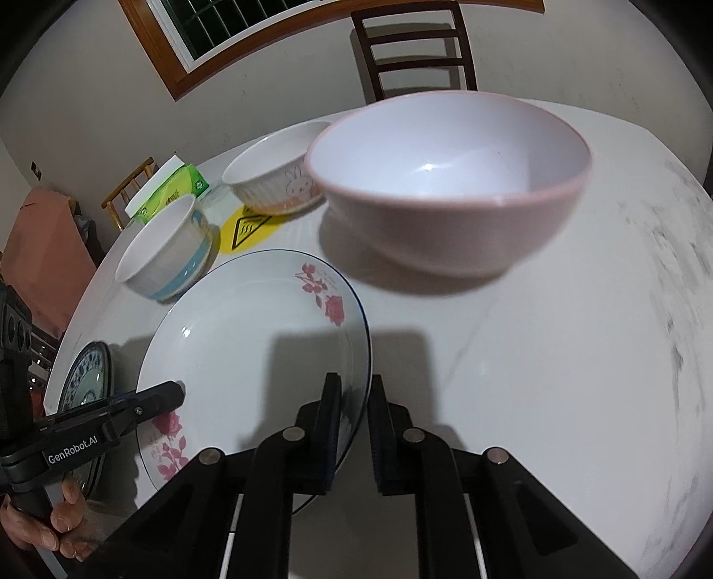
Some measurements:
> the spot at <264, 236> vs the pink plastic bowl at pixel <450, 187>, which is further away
The spot at <264, 236>
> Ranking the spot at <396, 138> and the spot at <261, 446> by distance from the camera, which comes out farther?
The spot at <396, 138>
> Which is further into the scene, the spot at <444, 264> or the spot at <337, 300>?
The spot at <337, 300>
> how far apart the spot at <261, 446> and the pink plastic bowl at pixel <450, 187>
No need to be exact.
~8 in
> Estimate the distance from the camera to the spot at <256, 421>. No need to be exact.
~6 in
